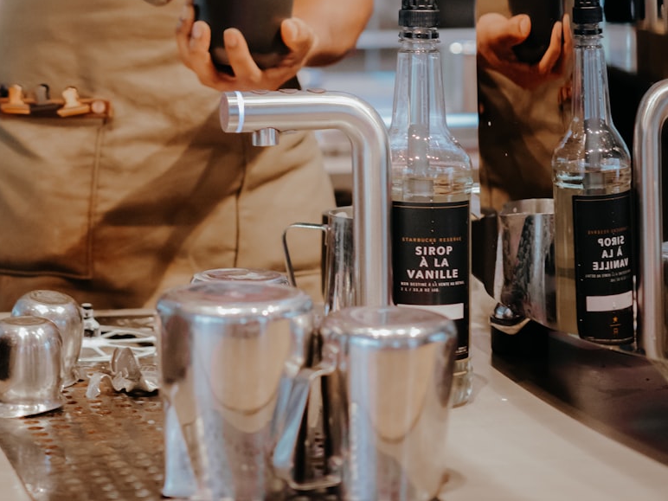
Relative to the camera, the pump dispenser on bottle at (425, 163) sits at a depth of 1110 millimetres.
Between the chrome water tap at (363, 165) and the black ceramic cup at (245, 9), the greater distance from the camera belongs to the black ceramic cup.
The depth of the upside down metal cup at (22, 367) is 1101 millimetres.
Comparing pixel (129, 136) and pixel (195, 378), the smaller distance from the camera belongs to pixel (195, 378).
Along the camera's viewing axis, pixel (12, 376) is 1105 millimetres out.
The distance from the camera to pixel (505, 384) comes out to 1195 millimetres.
The distance separating the upside down metal cup at (22, 367) and the chrome water tap at (363, 165) is roughly 278 millimetres.
